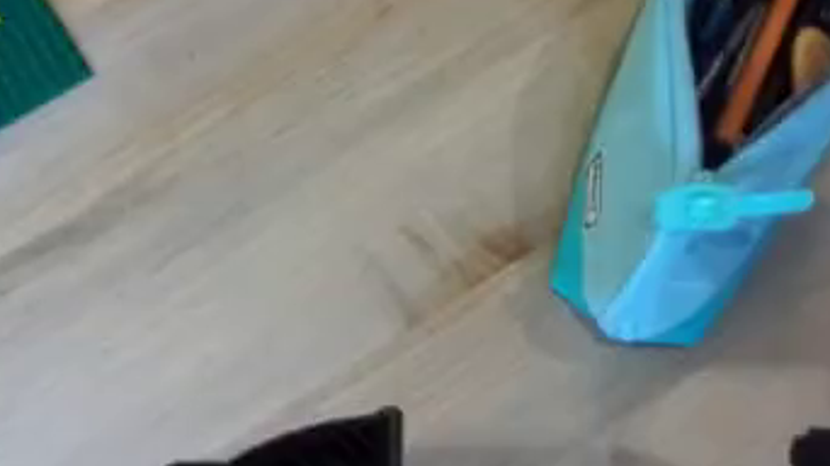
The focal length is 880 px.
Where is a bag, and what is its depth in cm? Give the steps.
Position in the image: (668, 226)
Opposite edges: (633, 30), (828, 145)
Apparent size = √((828 − 633)² + (145 − 30)²) = 226 px
Real size ≈ 9.1 cm
Depth = focal length × real size / apparent size = 880 × 9.1 / 226 = 35.4 cm
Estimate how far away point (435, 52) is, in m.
0.448
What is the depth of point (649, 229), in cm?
35.0
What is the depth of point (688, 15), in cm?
41.2
